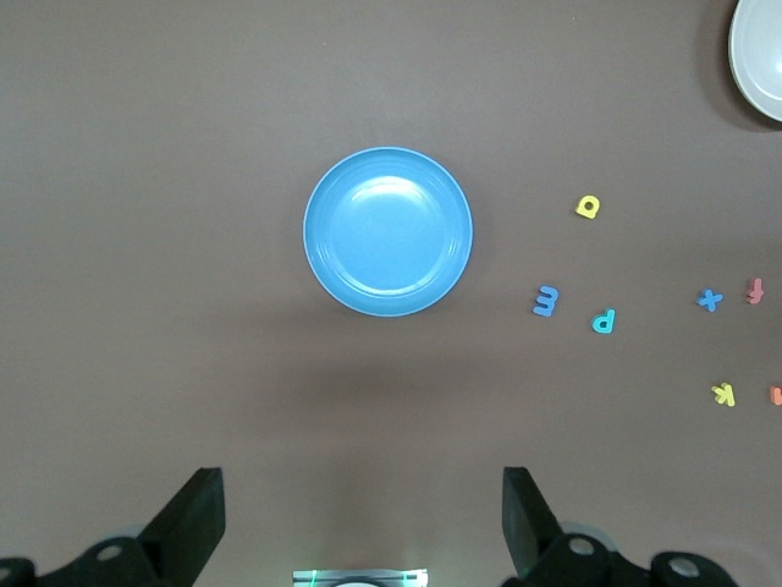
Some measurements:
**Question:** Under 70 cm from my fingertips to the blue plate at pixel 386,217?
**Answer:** Yes

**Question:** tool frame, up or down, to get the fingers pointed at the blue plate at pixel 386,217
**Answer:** Up

